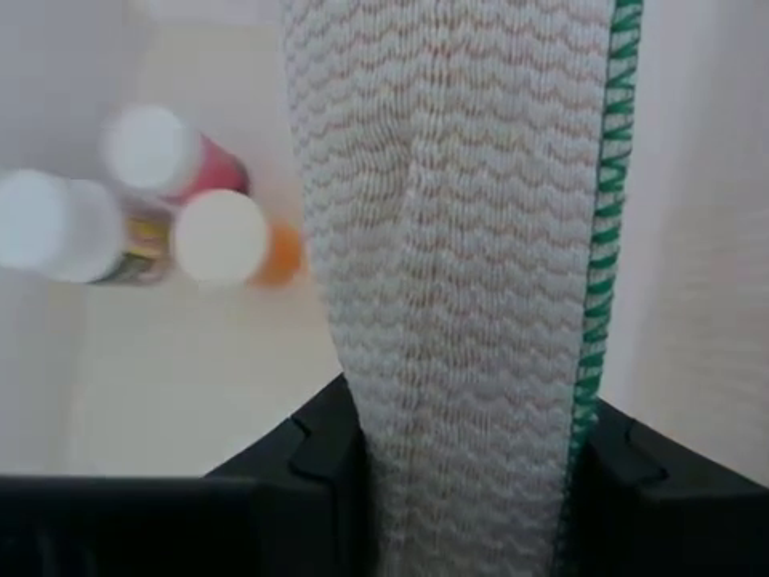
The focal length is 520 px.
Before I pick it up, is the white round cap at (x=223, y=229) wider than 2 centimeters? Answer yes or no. Yes.
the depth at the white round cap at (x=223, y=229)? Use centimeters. 25.1
